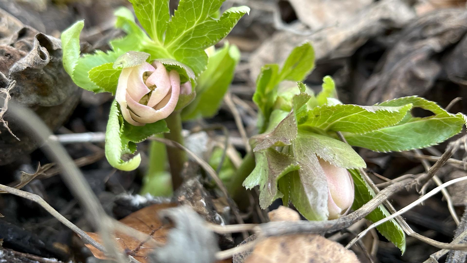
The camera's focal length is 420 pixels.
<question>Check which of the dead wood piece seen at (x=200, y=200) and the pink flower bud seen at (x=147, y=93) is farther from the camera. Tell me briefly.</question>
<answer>The more distant is the dead wood piece.</answer>
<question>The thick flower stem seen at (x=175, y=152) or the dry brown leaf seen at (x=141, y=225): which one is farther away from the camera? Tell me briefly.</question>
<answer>The thick flower stem is further.</answer>
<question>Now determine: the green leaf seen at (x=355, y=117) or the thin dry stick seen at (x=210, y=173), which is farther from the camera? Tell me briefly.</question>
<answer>The more distant is the thin dry stick.</answer>
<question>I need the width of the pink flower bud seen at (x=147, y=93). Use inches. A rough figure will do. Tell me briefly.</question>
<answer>It measures about 1 in.</answer>
